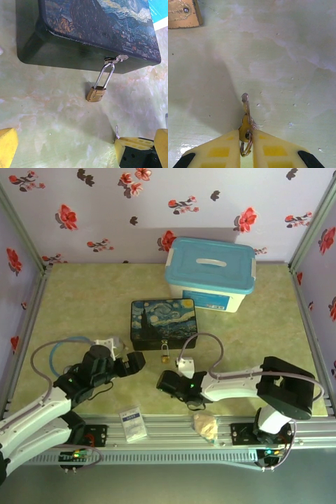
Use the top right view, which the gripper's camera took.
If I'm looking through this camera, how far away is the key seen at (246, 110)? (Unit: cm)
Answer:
It's about 9.8 centimetres away.
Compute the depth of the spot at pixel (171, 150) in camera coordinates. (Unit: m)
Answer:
The camera is 0.098 metres from the spot at pixel (171, 150).
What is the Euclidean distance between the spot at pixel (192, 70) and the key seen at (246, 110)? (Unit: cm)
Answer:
Straight line: 5.1 centimetres.
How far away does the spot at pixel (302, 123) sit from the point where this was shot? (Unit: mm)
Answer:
95 millimetres.
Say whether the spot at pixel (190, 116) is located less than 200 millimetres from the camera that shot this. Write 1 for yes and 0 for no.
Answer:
1
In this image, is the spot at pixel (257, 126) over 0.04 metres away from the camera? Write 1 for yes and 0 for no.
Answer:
1
